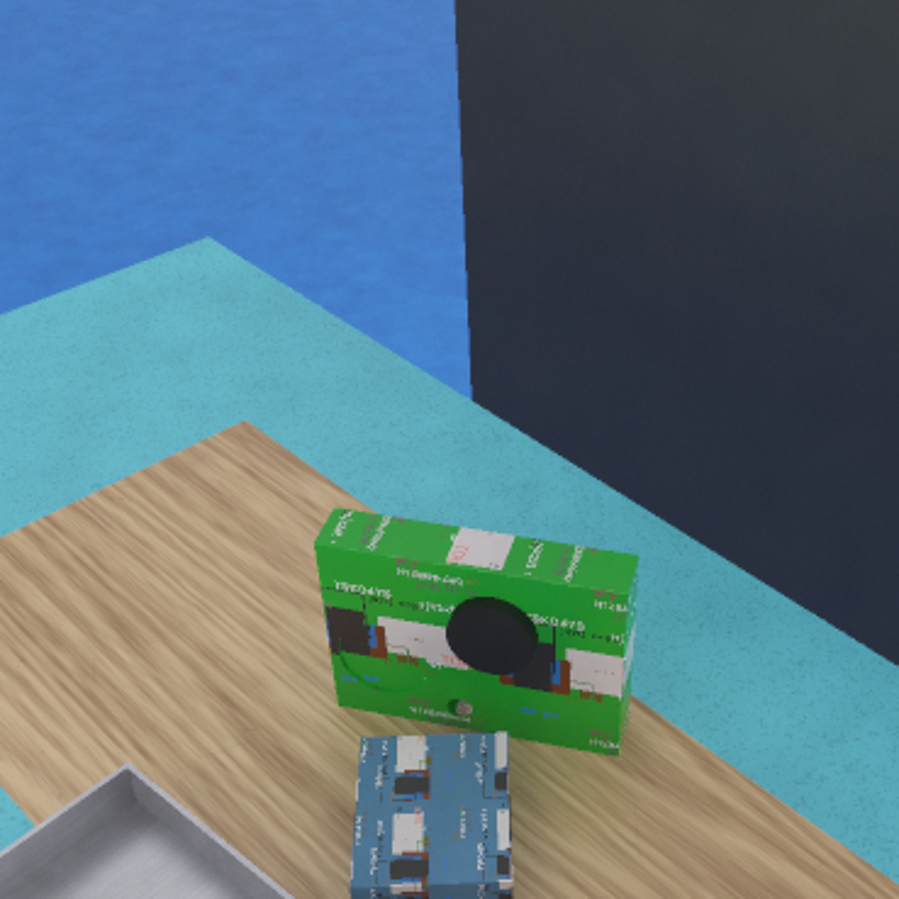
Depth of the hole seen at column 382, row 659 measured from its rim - 0.003 metres
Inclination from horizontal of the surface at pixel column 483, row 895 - 89 deg
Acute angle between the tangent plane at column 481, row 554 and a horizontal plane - 0 deg
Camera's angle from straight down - 54 deg
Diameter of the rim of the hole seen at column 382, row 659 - 0.051 metres
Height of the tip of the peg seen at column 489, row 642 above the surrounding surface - 0.009 metres
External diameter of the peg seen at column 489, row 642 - 0.047 metres
